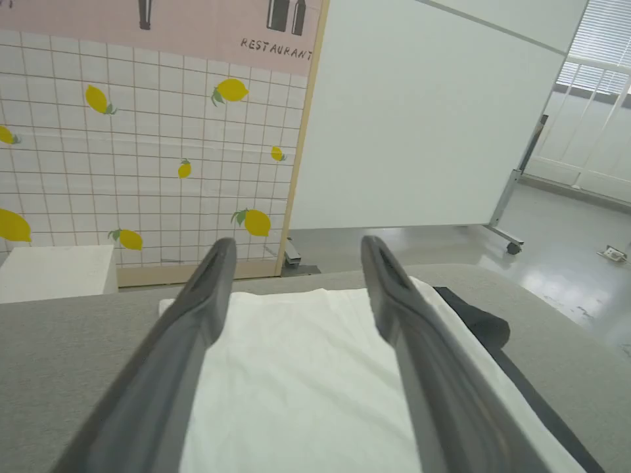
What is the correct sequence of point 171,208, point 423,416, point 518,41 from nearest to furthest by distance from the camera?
point 423,416 → point 171,208 → point 518,41

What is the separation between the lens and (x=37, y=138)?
61.3 cm

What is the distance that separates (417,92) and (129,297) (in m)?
1.106

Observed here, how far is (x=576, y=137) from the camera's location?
2.812 metres

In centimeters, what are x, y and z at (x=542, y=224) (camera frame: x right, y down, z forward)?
(137.8, -7.6, 205.0)

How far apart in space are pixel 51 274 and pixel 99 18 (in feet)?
1.799

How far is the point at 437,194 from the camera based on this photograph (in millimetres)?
1418

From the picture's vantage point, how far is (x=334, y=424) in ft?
0.920

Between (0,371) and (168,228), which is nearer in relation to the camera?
(0,371)

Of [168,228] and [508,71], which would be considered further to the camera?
[508,71]

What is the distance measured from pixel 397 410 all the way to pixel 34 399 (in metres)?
0.312

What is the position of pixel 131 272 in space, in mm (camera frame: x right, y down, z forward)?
(-515, 103, 860)

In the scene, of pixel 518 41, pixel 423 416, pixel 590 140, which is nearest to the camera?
pixel 423 416

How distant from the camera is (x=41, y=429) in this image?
0.220 meters

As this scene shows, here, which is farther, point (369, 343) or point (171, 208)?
point (171, 208)

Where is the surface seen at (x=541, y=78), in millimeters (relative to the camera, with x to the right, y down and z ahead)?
(914, -642, 1331)

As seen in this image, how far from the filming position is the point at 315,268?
118.4 cm

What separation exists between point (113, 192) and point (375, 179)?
0.884m

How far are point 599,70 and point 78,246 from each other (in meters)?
3.672

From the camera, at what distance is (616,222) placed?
7.721 feet

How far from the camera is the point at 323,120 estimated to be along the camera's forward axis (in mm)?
1035

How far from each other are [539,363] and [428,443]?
0.446 metres

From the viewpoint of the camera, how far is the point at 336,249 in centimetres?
134.7
